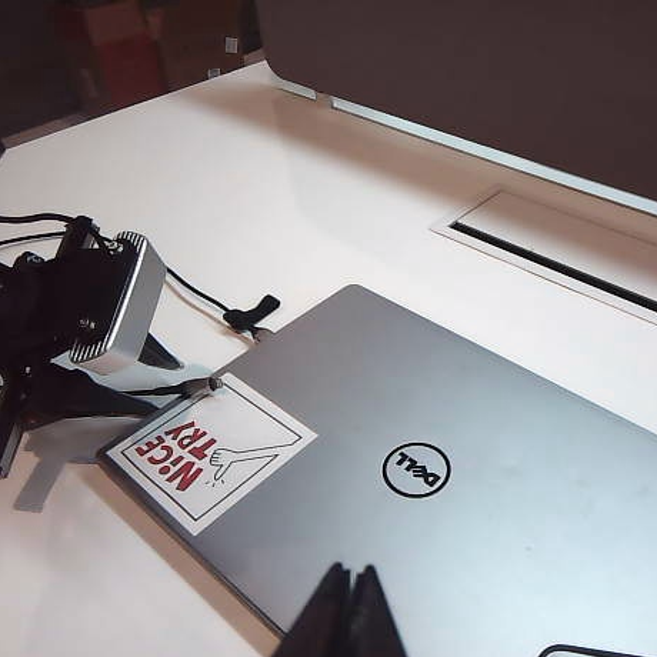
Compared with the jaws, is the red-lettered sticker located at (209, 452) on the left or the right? left
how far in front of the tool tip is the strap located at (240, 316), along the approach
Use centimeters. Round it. 38 centimeters
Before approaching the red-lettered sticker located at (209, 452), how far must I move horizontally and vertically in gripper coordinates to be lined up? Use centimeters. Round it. 12 centimeters left / 18 centimeters down
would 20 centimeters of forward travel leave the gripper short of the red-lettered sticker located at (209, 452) yes
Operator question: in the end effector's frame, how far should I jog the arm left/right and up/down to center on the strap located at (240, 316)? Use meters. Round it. 0.14 meters left / 0.17 meters down
